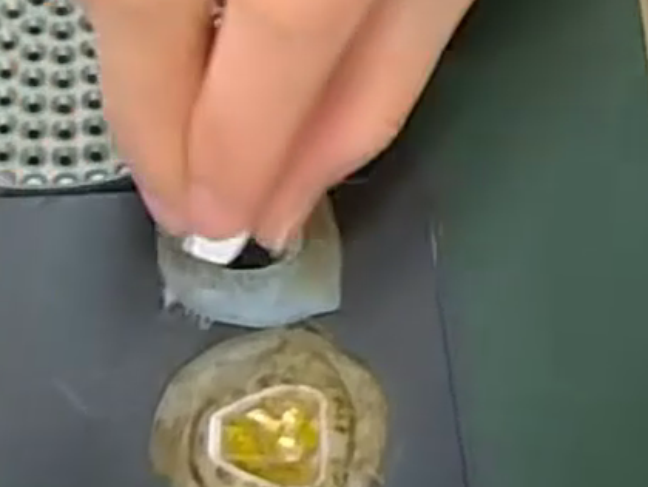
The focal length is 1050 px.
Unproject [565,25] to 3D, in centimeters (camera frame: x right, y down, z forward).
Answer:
(6.8, -6.2, 29.9)

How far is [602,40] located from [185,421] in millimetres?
176

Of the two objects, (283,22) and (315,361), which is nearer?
(283,22)

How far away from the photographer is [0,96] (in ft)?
0.754

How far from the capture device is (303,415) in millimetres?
192

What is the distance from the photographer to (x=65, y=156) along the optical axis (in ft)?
0.741

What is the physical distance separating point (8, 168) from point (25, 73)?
24mm

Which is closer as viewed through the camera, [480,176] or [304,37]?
[304,37]

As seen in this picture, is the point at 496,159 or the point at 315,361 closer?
the point at 315,361

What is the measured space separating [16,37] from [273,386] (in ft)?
0.347

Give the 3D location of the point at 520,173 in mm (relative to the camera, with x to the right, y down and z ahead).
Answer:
(56, -20, 304)

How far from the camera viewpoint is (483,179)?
0.302 m

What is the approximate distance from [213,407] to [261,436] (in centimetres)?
1.1

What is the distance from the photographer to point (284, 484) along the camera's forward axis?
0.186 metres

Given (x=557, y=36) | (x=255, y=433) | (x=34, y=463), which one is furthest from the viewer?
(x=557, y=36)

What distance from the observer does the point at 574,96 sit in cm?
30.6

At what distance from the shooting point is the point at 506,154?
30.4 cm

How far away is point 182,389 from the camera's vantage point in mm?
196

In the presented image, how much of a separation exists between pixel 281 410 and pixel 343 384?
1.2cm

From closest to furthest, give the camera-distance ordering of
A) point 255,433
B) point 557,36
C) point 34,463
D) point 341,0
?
point 341,0 → point 255,433 → point 34,463 → point 557,36

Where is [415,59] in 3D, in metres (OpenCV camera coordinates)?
(0.016, -0.033, 0.185)

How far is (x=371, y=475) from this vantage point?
7.57 inches

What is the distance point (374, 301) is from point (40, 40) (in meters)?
0.115
